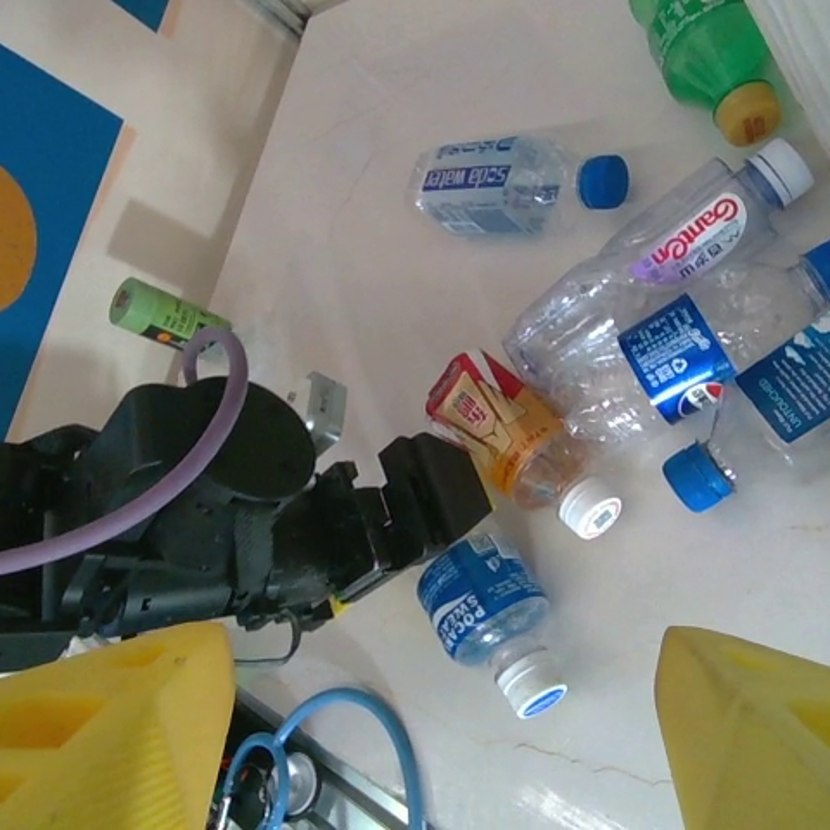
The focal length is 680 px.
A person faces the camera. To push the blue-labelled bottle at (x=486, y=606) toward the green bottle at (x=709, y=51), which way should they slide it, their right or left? left
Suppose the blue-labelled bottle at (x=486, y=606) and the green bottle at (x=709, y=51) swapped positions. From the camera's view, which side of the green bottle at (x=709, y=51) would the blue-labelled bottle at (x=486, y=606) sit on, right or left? right
